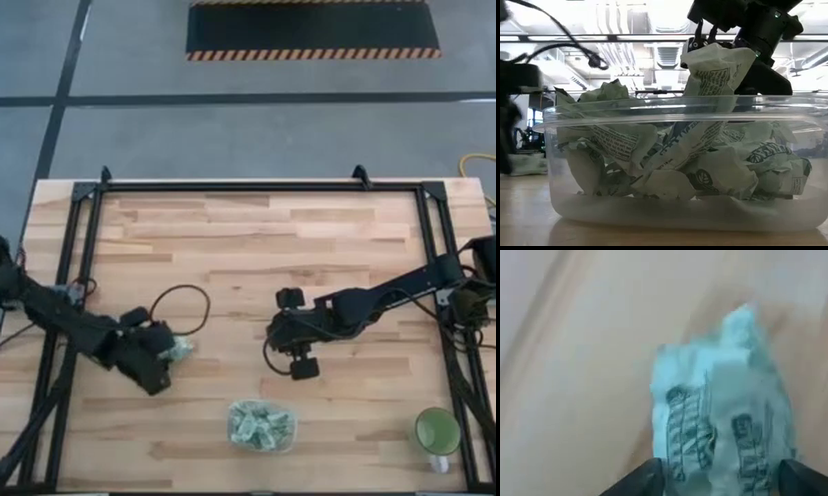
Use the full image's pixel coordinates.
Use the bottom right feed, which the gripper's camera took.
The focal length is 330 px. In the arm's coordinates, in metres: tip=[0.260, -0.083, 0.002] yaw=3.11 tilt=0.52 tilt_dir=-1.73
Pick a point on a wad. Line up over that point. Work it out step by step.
Wad: at (668, 479)
Spot straight below the gripper: (723, 473)
Offset right in the picture: about -0.018 m
Offset up in the picture: about -0.003 m
Picture right, in the arm's axes = (cos(yaw), sin(yaw)) = (cos(3.11), sin(3.11)) = (-1.000, 0.032)
Picture up, in the arm's axes = (-sin(yaw), cos(yaw)) = (-0.032, -1.000)
Move = offset right * picture right + offset up * picture up = -0.018 * (-1.000, 0.032) + (-0.003) * (-0.032, -1.000) = (0.018, 0.002) m
Target = tip + move = (0.260, -0.083) + (0.018, 0.002) = (0.278, -0.081) m
Length of the move = sqrt(0.018^2 + 0.002^2) = 0.018 m
Already lined up (within 0.02 m)? 0.018 < 0.02, so yes
